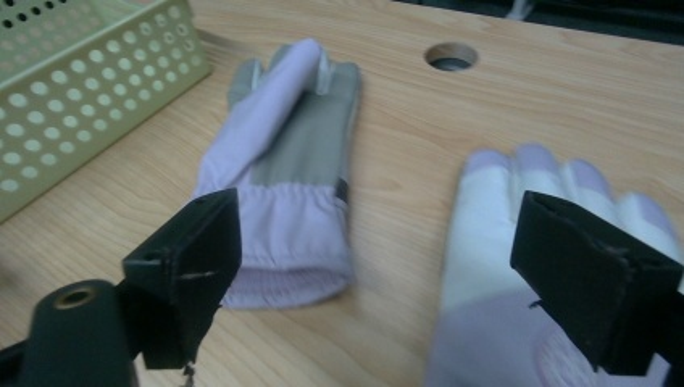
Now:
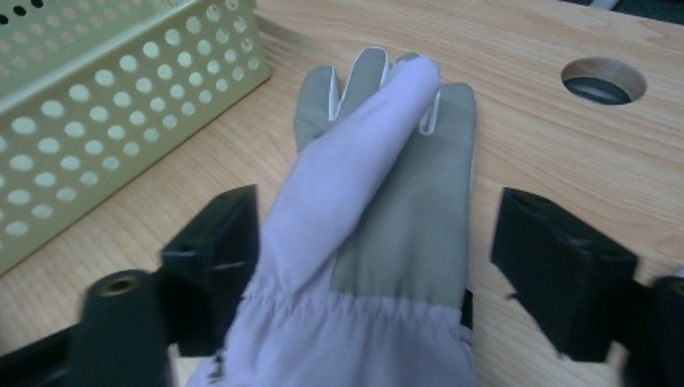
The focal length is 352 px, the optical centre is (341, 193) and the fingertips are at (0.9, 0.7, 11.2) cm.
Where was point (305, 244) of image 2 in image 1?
[231, 160]
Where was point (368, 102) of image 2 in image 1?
[272, 71]
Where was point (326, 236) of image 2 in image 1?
[245, 153]
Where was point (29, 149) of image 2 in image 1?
[21, 119]
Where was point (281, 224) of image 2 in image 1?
[215, 152]
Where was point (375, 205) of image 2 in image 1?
[281, 137]
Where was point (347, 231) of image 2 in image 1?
[259, 149]
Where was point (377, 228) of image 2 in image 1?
[282, 149]
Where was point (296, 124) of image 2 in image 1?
[228, 98]
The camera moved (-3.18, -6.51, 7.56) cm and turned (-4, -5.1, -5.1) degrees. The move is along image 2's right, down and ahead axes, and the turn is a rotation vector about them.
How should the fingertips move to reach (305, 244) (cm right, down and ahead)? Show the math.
Match in image 1: (231, 160)
Lens distortion: small
Without the rotation = (231, 160) rotated by (4, 5.1, 5.1) degrees = (268, 128)
Disparity in y = 128 - 244 = -116 px
Pixels from centre = 128 - 193 = -65 px
Depth = (focal length · move down - pixels from centre · move ahead) / disparity = (352 · (-6.51) - (-65) · 7.56) / (-116) = (-2291.52 - (-491.4)) / (-116) = -1800.12 / (-116) = 15.5 cm
Right of the camera = (x - centre x) · depth / focal length = (305 - 341) · 15.5 / 352 = -1.6 cm
Down from the camera = (y - centre y) · depth / focal length = (244 - 193) · 15.5 / 352 = 2.2 cm
Offset = (right, down, depth) - fingertips = (-1.6, 2.2, 15.5) - (0.9, 0.7, 11.2) = (-2.5, 1.5, 4.3) cm
Between the fingers? no
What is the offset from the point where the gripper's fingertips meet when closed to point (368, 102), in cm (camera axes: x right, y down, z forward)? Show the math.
Match in image 1: (272, 71)
Lens distortion: small
Without the rotation = (272, 71) rotated by (4, 5.1, 5.1) degrees = (315, 40)
Disparity in y = 40 - 102 = -62 px
Pixels from centre = 40 - 193 = -153 px
Depth = (focal length · move down - pixels from centre · move ahead) / disparity = (352 · (-6.51) - (-153) · 7.56) / (-62) = (-2291.52 - (-1156.68)) / (-62) = -1134.84 / (-62) = 18.3 cm
Right of the camera = (x - centre x) · depth / focal length = (368 - 341) · 18.3 / 352 = 1.4 cm
Down from the camera = (y - centre y) · depth / focal length = (102 - 193) · 18.3 / 352 = -4.7 cm
Offset = (right, down, depth) - fingertips = (1.4, -4.7, 18.3) - (0.9, 0.7, 11.2) = (0.5, -5.4, 7.1) cm
Between the fingers? no
